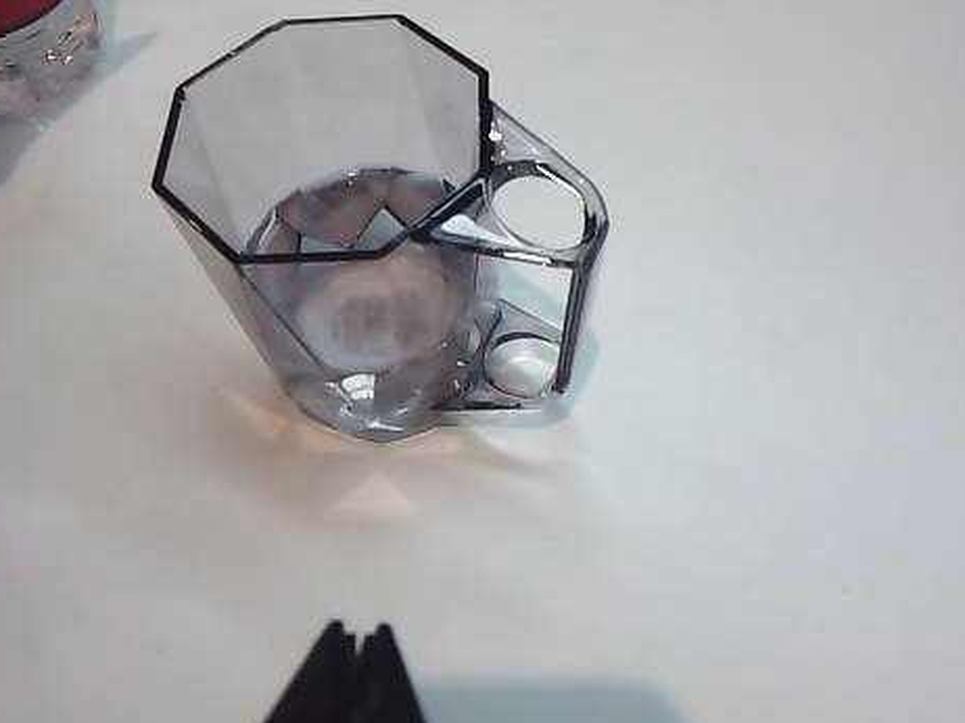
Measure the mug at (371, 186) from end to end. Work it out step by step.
Physical span: about 12.4 cm
Edges: (267, 29), (519, 408)
Apparent span = sqrt((519 - 267)^2 + (408 - 29)^2) = 455 px
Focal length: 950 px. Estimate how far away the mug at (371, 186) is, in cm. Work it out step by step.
Distance from the camera = focal length * physical span / apparent span = 950 * 12.4 / 455 = 25.9 cm
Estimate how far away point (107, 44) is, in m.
0.396
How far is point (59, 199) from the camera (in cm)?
34.9
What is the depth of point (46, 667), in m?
0.255
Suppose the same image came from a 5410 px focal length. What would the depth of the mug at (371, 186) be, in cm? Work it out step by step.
Distance from the camera = focal length * physical span / apparent span = 5410 * 12.4 / 455 = 147.4 cm
